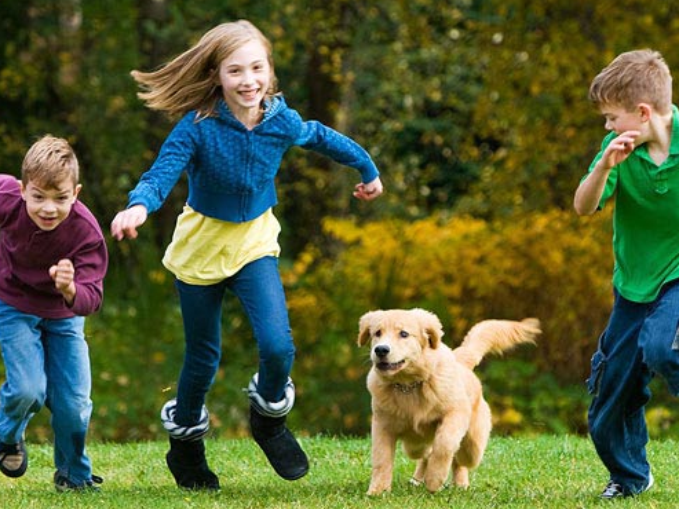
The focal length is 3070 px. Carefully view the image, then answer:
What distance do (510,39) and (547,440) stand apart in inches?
475

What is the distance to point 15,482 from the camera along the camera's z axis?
15608 millimetres

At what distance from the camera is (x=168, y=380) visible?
88.5 ft

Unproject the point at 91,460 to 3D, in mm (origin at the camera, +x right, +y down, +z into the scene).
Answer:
(-1404, 1167, 17383)

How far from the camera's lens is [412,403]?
13.7 m

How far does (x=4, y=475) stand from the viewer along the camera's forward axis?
15210mm

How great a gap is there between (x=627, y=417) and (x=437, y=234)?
17.1 m

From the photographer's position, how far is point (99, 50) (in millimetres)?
39335

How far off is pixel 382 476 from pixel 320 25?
68.8ft

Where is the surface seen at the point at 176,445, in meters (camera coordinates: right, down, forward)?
(-0.77, 0.90, 14.46)

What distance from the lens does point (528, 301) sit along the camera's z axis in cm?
2888

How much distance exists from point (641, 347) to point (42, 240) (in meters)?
2.80

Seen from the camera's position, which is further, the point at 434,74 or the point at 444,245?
the point at 434,74

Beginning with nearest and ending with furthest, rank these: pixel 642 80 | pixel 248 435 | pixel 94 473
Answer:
pixel 642 80 → pixel 94 473 → pixel 248 435

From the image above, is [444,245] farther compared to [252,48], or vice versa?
[444,245]

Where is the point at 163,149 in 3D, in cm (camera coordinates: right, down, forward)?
(-76, -45, 1322)

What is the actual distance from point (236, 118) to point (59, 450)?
78.5 inches

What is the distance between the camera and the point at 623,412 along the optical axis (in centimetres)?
1304

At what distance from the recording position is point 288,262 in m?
34.2

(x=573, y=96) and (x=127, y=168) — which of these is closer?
(x=573, y=96)

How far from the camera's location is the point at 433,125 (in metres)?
40.8

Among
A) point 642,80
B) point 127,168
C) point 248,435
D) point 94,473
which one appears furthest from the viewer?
point 127,168

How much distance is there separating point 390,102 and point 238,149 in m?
27.5
